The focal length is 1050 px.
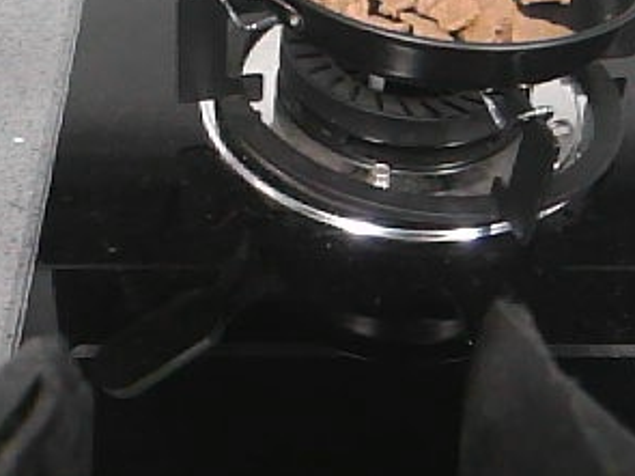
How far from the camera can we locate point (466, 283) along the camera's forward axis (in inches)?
15.45

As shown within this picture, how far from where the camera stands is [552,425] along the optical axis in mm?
102

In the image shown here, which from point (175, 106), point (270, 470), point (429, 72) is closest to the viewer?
point (270, 470)

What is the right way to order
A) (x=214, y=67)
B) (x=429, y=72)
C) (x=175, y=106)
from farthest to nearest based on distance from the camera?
(x=175, y=106) → (x=214, y=67) → (x=429, y=72)

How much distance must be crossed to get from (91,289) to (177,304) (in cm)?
3.2

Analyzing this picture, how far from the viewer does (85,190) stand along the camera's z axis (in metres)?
0.415

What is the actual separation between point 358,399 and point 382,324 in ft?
0.112

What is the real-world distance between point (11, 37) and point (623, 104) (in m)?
0.285

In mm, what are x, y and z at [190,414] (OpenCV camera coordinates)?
(-41, 57, 344)

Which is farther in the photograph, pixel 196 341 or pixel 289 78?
pixel 289 78

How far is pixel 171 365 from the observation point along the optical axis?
1.171ft

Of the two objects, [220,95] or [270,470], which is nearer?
[270,470]

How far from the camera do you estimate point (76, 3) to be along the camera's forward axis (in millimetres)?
515

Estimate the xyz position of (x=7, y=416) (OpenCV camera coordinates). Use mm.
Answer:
(-28, 16, 96)

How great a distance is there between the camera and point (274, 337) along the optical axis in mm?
368

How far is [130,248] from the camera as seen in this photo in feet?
1.293

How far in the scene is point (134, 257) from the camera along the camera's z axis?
1.282ft

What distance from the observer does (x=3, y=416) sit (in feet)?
0.313

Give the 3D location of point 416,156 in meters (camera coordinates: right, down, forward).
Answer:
(0.039, -0.032, 0.415)

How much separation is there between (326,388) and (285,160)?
0.331ft

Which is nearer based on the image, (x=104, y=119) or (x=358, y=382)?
(x=358, y=382)

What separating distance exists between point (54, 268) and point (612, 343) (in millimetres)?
202

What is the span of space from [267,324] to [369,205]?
6.2 cm
